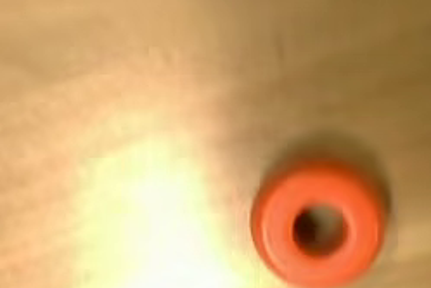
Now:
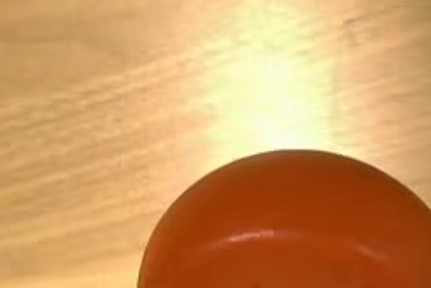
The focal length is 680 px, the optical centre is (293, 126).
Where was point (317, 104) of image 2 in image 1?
[248, 118]
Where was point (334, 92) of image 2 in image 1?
[266, 105]
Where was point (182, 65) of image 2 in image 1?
[108, 82]
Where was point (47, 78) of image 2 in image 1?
out of view
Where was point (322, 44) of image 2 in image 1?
[253, 55]
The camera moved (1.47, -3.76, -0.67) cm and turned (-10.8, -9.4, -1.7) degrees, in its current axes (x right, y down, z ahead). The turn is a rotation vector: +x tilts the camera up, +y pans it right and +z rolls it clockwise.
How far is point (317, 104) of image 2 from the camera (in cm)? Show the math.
Match in image 1: (248, 118)
Lens distortion: small
Without the rotation = (248, 118) rotated by (10.8, 9.4, 1.7) degrees = (363, -12)
Disparity in y = -12 - 104 = -116 px
Pixels from centre = -12 - 126 = -138 px
Depth = (focal length × move down - pixels from centre × move ahead) / disparity = (680 × (-3.76) - (-138) × (-0.67)) / (-116) = (-2556.8 - 92.46) / (-116) = -2649.26 / (-116) = 22.8 cm
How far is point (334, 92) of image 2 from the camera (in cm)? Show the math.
Match in image 1: (266, 105)
Lens distortion: small
Without the rotation = (266, 105) rotated by (10.8, 9.4, 1.7) degrees = (382, -26)
Disparity in y = -26 - 92 = -118 px
Pixels from centre = -26 - 126 = -152 px
Depth = (focal length × move down - pixels from centre × move ahead) / disparity = (680 × (-3.76) - (-152) × (-0.67)) / (-118) = (-2556.8 - 101.84) / (-118) = -2658.64 / (-118) = 22.5 cm
